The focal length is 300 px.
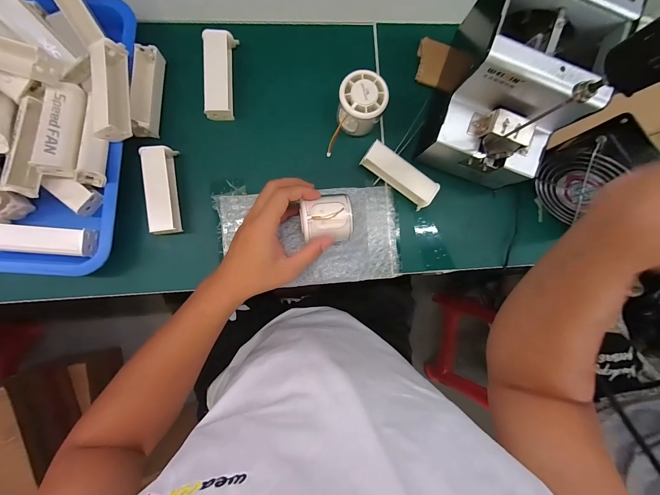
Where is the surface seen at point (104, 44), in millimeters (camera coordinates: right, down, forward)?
(-243, -219, 326)

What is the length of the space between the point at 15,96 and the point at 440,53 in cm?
50.0

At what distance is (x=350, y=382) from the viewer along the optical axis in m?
0.297

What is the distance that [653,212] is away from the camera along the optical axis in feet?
0.463

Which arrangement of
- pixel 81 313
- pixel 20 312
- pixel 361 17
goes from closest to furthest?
pixel 361 17 → pixel 20 312 → pixel 81 313

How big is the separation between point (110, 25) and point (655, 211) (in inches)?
20.83

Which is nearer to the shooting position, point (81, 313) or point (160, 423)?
point (160, 423)

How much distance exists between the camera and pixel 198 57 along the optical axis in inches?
14.95

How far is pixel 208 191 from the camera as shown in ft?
1.270

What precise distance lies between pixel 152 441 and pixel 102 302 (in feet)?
4.052

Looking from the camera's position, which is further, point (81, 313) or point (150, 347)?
point (81, 313)

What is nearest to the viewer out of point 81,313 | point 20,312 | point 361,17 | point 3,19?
point 3,19

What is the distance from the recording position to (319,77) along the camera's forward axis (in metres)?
0.420

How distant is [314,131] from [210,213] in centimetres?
18.0

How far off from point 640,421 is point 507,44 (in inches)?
24.54

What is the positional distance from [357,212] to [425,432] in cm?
25.5

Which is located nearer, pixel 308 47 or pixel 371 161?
pixel 371 161

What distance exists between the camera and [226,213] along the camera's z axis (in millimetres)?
386

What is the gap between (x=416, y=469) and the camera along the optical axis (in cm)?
21.1

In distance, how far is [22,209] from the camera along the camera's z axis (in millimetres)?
350

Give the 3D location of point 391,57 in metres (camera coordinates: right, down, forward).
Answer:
(0.084, -0.262, 0.417)

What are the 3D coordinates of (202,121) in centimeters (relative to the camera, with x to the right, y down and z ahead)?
(-16.3, -16.2, 38.7)

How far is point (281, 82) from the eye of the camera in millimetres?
411
